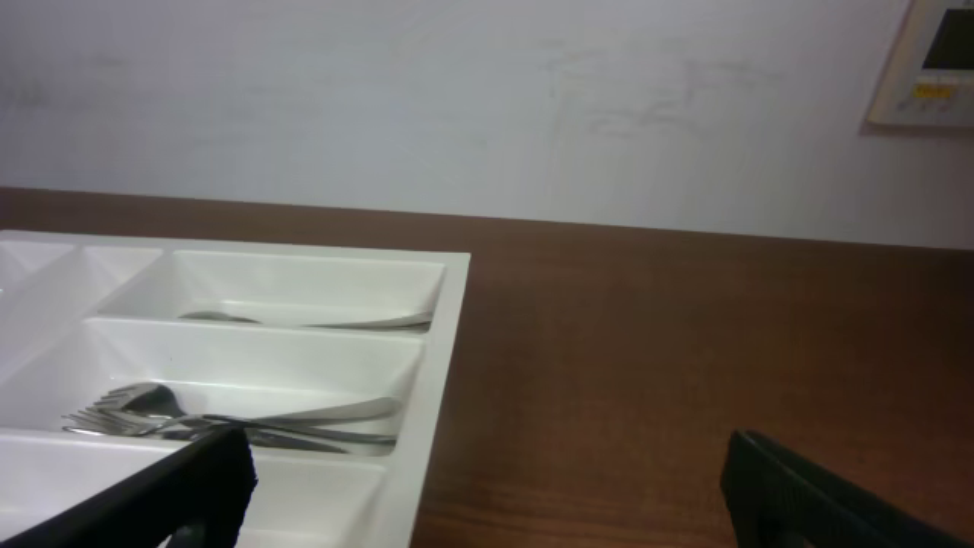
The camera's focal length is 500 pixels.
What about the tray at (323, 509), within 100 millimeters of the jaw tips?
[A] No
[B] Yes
[A] No
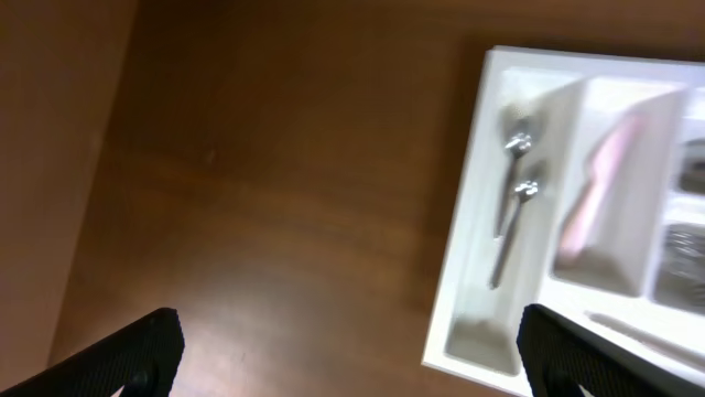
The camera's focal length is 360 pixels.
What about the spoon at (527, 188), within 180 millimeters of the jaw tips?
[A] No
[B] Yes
[A] No
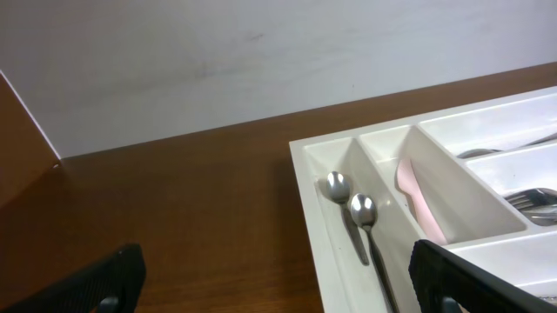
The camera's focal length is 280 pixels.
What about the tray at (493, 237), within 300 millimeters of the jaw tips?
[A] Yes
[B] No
[A] Yes
